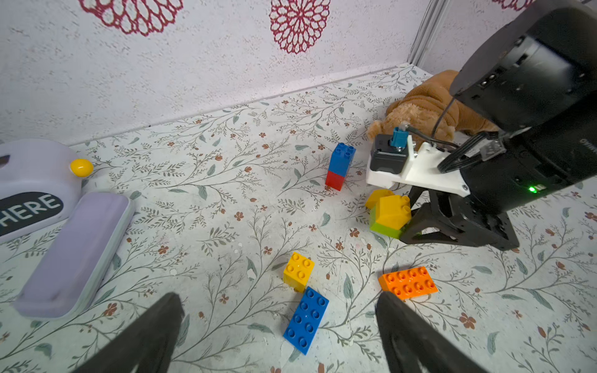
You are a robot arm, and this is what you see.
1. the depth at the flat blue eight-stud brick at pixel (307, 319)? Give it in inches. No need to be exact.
Its depth is about 10 inches.
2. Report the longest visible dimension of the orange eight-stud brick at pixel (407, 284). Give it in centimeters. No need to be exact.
It comes to about 7 centimeters.
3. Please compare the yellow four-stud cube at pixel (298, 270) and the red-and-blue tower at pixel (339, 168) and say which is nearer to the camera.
The yellow four-stud cube, by the look of it.
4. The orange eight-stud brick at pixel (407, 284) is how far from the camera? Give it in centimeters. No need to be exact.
It's 28 centimeters away.
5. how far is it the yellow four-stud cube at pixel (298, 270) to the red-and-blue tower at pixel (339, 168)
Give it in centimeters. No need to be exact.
My estimate is 18 centimeters.
